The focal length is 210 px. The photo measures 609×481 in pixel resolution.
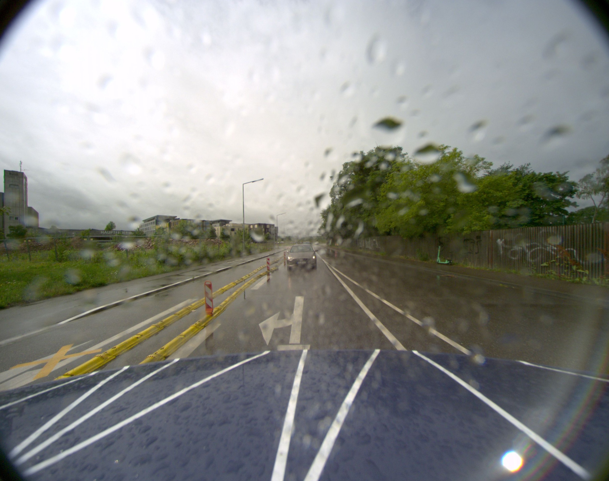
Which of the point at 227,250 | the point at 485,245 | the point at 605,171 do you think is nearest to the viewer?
the point at 485,245

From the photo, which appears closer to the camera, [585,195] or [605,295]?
[605,295]

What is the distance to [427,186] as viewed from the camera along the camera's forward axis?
14.6 metres

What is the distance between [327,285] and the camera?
799 centimetres

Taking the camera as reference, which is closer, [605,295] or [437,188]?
[605,295]

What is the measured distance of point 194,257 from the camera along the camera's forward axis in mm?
14797

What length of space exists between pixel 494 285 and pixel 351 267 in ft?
23.8

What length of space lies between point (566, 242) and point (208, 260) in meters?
19.5

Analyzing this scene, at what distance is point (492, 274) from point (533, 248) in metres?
1.85

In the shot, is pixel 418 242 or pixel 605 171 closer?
pixel 418 242

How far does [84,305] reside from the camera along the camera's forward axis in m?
5.88

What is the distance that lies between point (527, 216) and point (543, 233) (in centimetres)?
5536

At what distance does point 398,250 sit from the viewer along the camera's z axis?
20.3m

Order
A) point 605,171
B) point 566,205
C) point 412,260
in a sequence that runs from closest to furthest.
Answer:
1. point 412,260
2. point 566,205
3. point 605,171

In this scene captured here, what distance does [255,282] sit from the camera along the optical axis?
872 centimetres

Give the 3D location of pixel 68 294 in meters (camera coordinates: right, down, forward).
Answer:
(-7.32, 1.60, 6.59)

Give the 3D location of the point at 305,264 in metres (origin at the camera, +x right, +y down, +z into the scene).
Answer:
(-0.02, 1.22, 12.10)

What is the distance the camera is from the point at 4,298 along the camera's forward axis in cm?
564

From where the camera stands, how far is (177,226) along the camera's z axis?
64129 millimetres

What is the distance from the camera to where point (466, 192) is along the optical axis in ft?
48.4

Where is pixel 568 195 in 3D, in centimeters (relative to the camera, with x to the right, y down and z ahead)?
(5294, -960, 4302)

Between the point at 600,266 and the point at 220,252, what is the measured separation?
840 inches

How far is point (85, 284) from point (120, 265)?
631 centimetres
